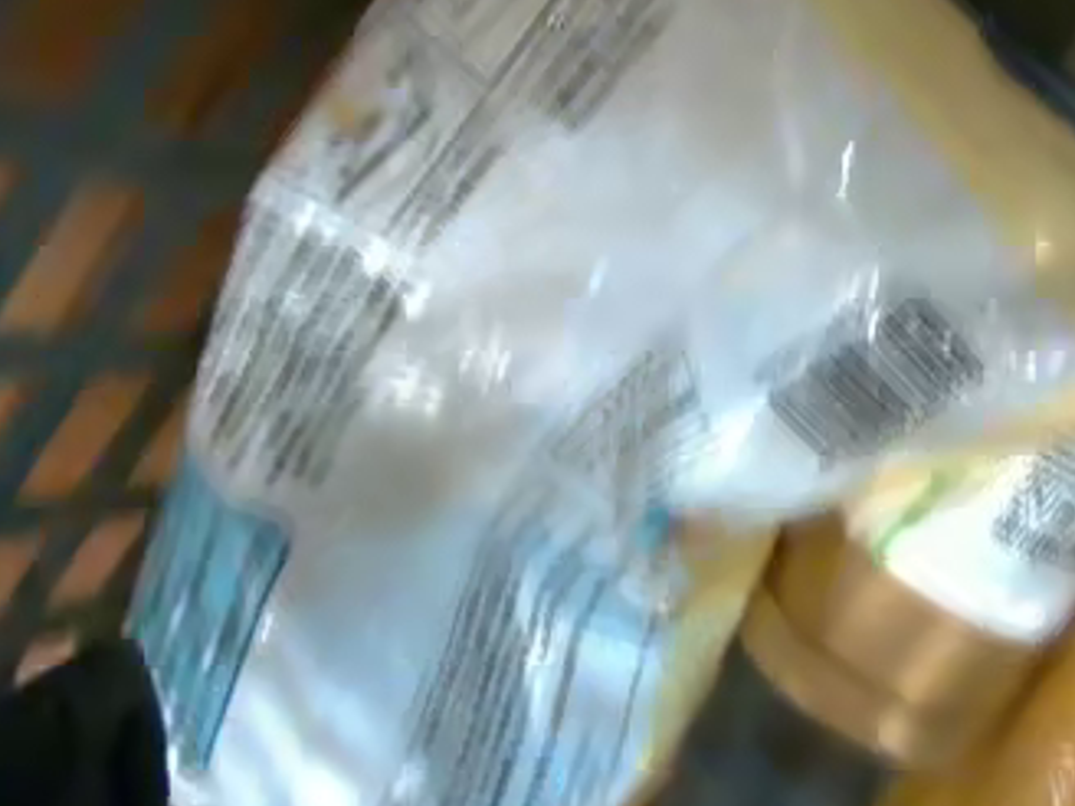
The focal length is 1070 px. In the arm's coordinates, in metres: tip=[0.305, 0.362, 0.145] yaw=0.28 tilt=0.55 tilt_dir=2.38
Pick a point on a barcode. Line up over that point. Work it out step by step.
Barcode: pixel (889, 378)
Spot straight below the gripper: (813, 530)
Error right in the image ≈ 0.015 m
Error up in the image ≈ 0.026 m
Image right, in the arm's axes = (cos(yaw), sin(yaw)) = (cos(0.28), sin(0.28)) = (0.961, 0.276)
Image up, in the arm's axes = (-sin(yaw), cos(yaw)) = (-0.276, 0.961)
Move = error right × image right + error up × image up = 0.015 × (0.961, 0.276) + 0.026 × (-0.276, 0.961) = (0.007, 0.029) m
New position = tip + move = (0.305, 0.362) + (0.007, 0.029) = (0.312, 0.391) m
Distance to move = √(0.007² + 0.029²) = 0.030 m
Lined up before moving (within 0.02 m)? 0.030 ≥ 0.02, so no
